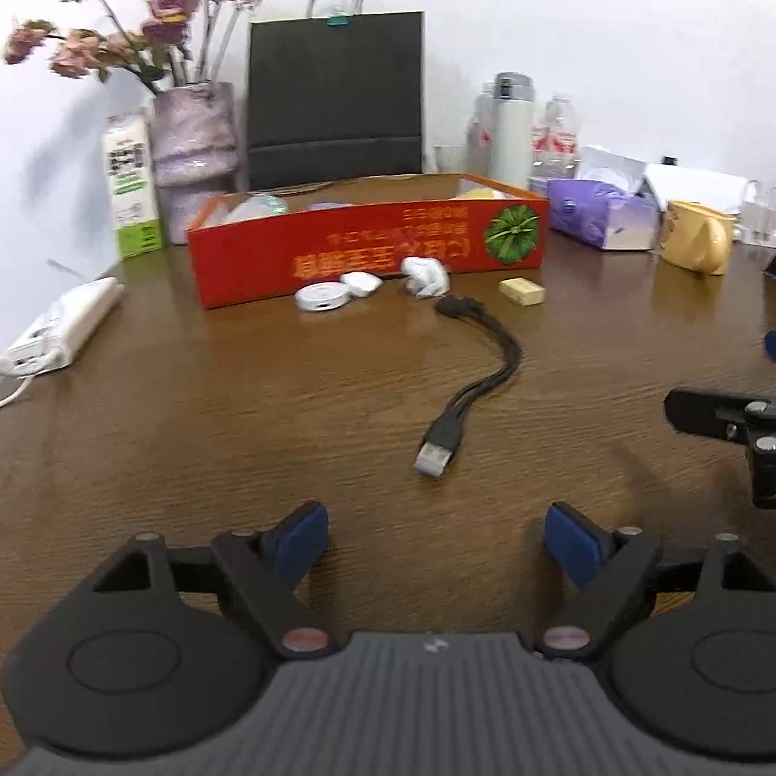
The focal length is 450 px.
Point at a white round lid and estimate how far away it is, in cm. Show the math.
Location: (317, 297)
Endpoints: (295, 301), (349, 292)
Apparent size = √((349 - 295)² + (301 - 292)²) = 55 px
Physical size ≈ 4.3 cm
Distance from the camera = focal length × physical size / apparent size = 450 × 4.3 / 55 = 35.2 cm
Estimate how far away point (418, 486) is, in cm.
18.2
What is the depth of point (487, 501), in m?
0.17
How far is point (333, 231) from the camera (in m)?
0.33
